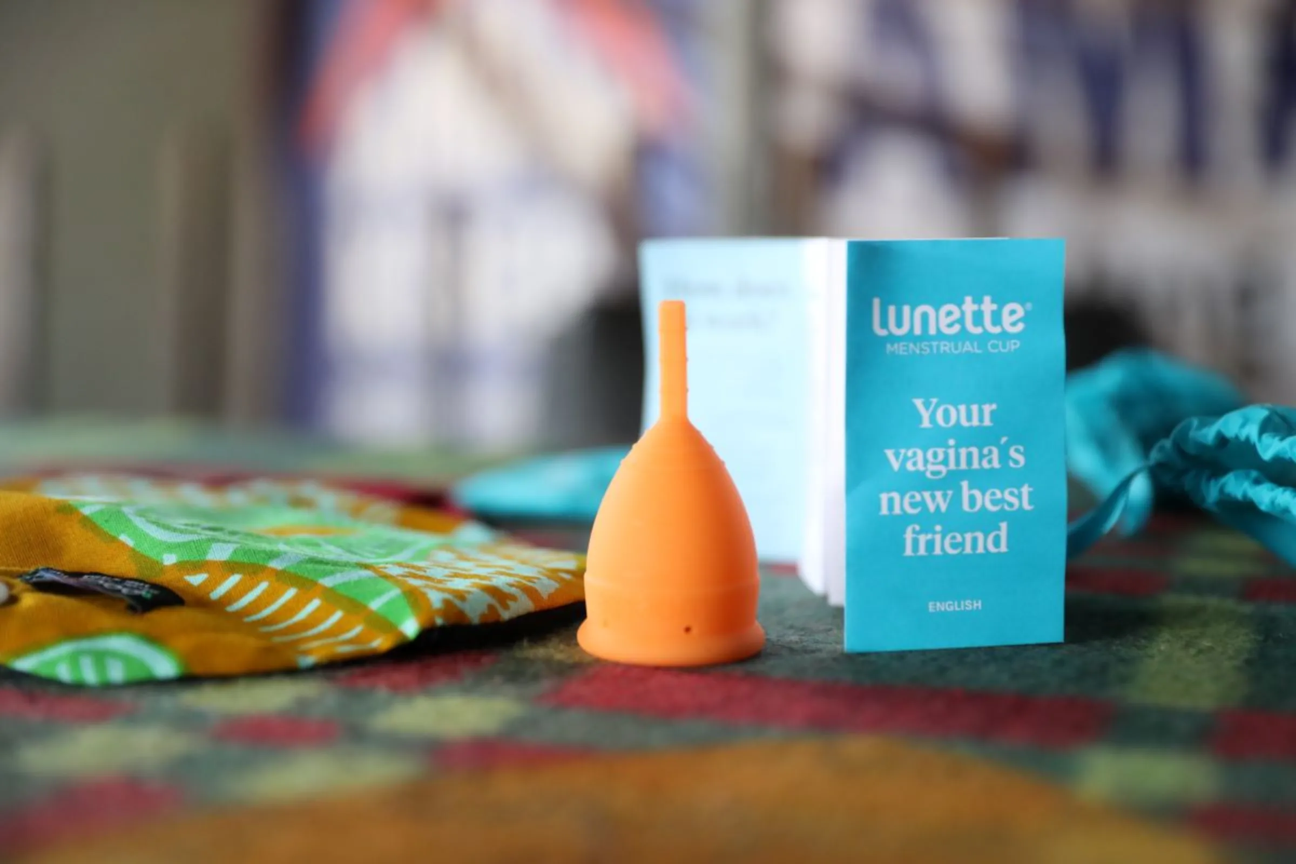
<question>I'd like the real length of the menstrual cup stem @ (673,359), please. Answer in cm. No need to be exact. Write numbers in words.</question>
<answer>two centimetres</answer>
<question>Tell me the distance between the camera and the menstrual cup stem @ (673,359). Answer in cm. No need to be exact. Write numbers in words.</question>
<answer>forty-one centimetres</answer>
<question>When you look at this photo, can you tell me which of the two, the orange menstrual cup @ (673,541) or the teal drawstring pouch @ (1134,421), is positioned farther away from the camera that took it?</question>
<answer>the teal drawstring pouch</answer>
